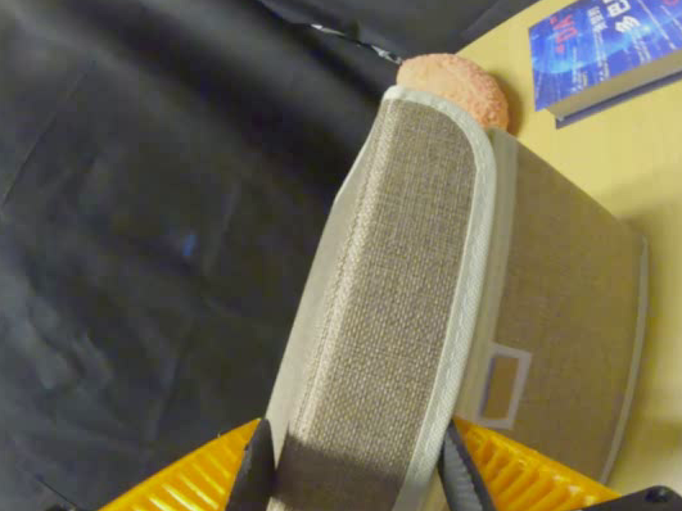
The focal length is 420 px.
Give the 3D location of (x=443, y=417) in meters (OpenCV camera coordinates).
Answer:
(0.032, 0.059, 0.121)

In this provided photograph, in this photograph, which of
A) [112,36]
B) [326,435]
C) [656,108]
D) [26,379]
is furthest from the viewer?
[112,36]

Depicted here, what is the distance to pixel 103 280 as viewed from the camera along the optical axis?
55.6cm

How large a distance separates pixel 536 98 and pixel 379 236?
347mm

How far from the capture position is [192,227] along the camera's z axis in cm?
61.3

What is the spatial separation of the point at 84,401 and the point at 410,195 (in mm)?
630

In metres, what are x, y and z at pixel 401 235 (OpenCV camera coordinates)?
(0.019, -0.007, 0.130)

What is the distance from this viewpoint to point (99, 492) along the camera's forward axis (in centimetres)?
50.0

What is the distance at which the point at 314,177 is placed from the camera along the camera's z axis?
69.6 centimetres

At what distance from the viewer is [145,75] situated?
23.35 inches

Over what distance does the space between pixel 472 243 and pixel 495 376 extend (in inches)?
2.40

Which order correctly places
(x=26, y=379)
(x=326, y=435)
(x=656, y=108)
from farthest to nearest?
(x=26, y=379)
(x=656, y=108)
(x=326, y=435)

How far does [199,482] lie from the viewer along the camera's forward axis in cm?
9.3

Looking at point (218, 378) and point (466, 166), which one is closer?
point (466, 166)

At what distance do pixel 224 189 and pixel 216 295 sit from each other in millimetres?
190

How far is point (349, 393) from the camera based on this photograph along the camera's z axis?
4.72 inches

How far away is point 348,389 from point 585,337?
0.135 m

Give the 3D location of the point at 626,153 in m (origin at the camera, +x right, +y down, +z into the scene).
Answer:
(0.241, -0.102, 0.290)

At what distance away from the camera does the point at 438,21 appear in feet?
2.193

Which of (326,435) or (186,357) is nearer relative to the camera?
(326,435)

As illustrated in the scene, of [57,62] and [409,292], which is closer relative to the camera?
[409,292]

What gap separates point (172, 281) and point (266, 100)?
0.389 meters

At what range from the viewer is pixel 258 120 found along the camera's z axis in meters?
0.674
